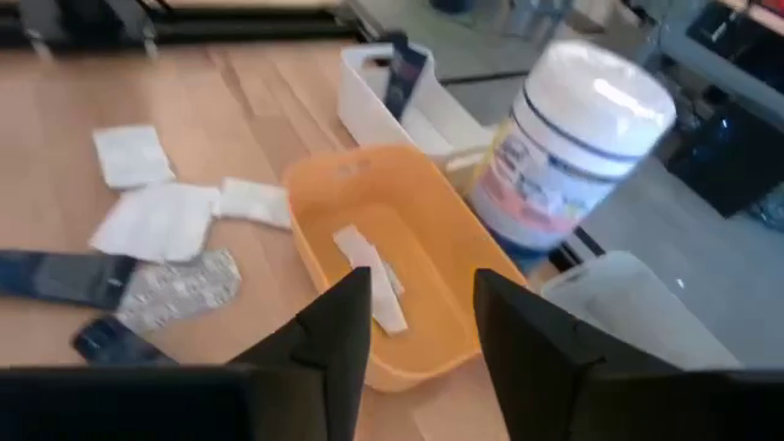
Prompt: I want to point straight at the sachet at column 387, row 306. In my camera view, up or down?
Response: Go down to aim at the sachet at column 387, row 306.

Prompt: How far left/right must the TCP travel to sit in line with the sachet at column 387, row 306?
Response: Looks like 0.5 inches left.

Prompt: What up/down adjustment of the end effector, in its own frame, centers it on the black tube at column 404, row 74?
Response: The up/down offset of the black tube at column 404, row 74 from the tool axis, in the gripper's frame, is 1.9 inches up.

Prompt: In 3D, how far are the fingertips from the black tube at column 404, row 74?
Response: About 16.5 inches.

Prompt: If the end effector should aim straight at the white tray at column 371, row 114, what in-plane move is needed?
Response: Move 1.3 inches left and 0.3 inches up to align with the white tray at column 371, row 114.

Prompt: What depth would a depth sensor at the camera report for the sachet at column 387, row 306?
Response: Estimated at 13.5 inches.

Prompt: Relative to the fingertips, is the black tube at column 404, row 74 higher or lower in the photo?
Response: In the photo, the black tube at column 404, row 74 appears higher than the fingertips.

